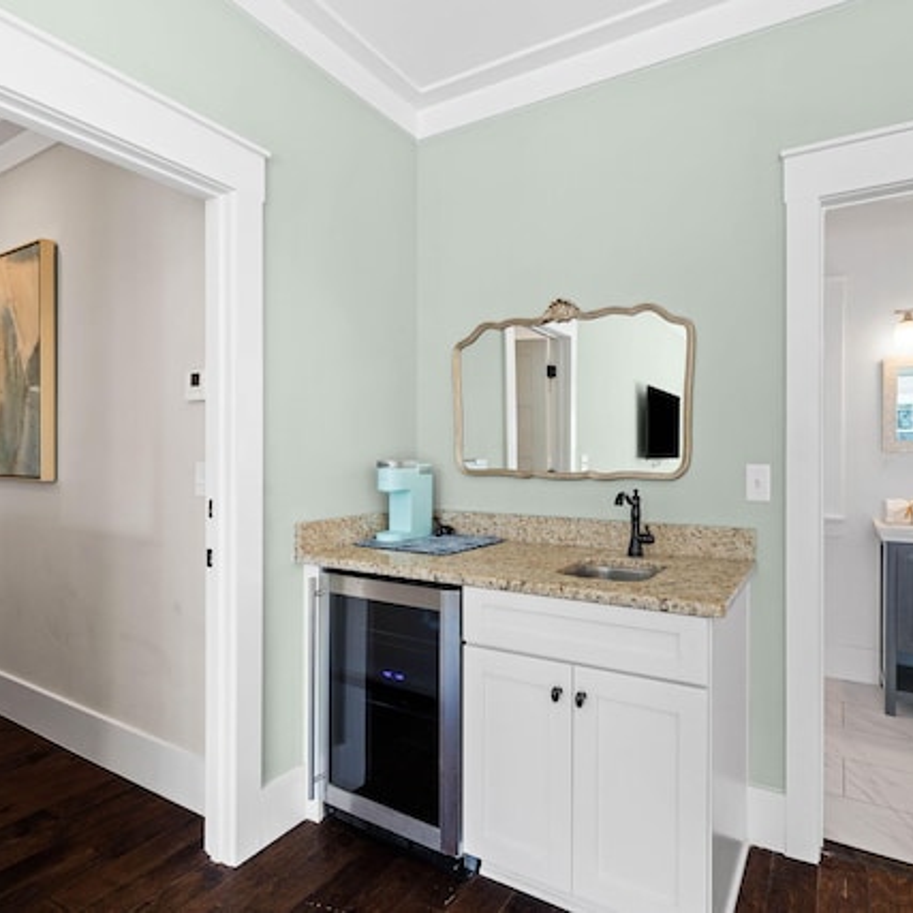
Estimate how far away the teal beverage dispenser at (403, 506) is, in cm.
240.8
